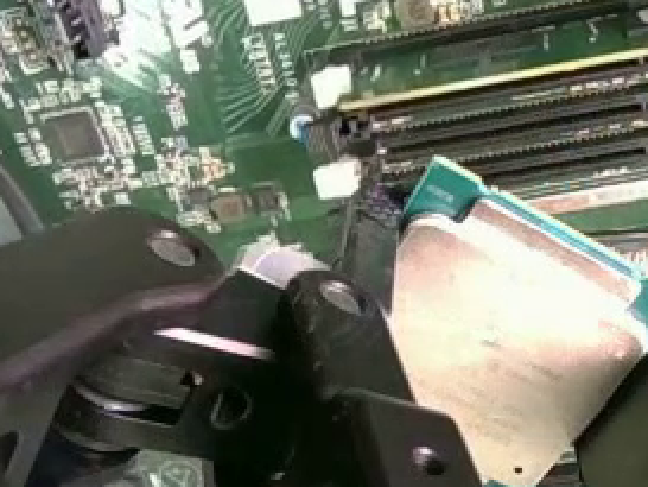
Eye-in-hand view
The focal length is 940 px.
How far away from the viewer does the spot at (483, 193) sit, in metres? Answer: around 0.142 metres
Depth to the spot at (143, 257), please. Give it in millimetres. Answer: around 109 millimetres
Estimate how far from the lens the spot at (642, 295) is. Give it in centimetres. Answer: around 14.0 centimetres
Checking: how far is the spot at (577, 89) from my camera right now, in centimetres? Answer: around 20.7 centimetres
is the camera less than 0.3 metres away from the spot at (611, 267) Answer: yep
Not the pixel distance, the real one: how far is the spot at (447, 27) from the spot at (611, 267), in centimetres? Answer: around 8.3 centimetres
